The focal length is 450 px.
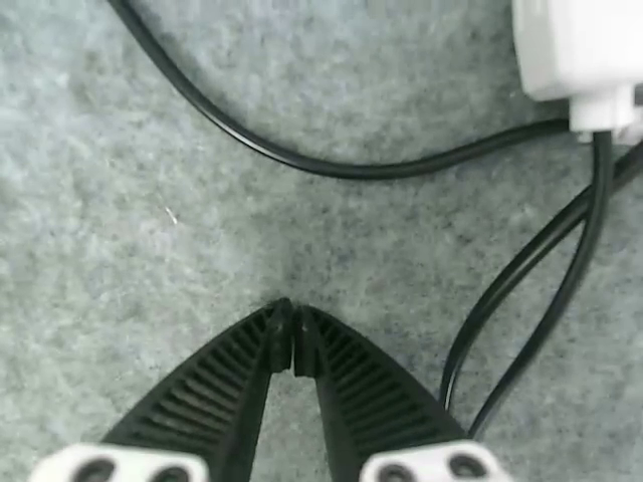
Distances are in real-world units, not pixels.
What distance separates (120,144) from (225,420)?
0.068 metres

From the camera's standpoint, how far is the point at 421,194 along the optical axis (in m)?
0.110

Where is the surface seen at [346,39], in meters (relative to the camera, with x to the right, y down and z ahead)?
(0.003, -0.045, 0.101)

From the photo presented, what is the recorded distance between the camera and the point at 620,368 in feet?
0.401

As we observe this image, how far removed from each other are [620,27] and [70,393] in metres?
0.153

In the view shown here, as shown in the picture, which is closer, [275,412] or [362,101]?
[362,101]

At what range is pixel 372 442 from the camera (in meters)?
0.081

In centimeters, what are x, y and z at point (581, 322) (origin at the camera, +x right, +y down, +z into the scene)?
(6.6, 2.1, 11.9)

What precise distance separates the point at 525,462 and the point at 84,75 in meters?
0.153

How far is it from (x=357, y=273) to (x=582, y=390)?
0.231 ft

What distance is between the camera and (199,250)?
11.4 cm

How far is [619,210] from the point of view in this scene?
112mm

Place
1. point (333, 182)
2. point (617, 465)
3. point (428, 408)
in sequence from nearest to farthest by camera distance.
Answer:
point (428, 408) → point (333, 182) → point (617, 465)

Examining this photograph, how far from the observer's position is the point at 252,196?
0.111 metres

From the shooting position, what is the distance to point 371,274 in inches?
4.54

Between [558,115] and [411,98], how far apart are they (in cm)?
3.4

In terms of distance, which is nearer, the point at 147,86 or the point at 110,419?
the point at 147,86

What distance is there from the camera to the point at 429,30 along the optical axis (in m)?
0.101

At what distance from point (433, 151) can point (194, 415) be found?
3.02 inches

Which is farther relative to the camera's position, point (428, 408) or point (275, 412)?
point (275, 412)

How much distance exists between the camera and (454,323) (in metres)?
0.119

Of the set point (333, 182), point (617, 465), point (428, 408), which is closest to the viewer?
point (428, 408)

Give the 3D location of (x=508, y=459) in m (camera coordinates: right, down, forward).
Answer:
(0.051, 0.062, 0.130)
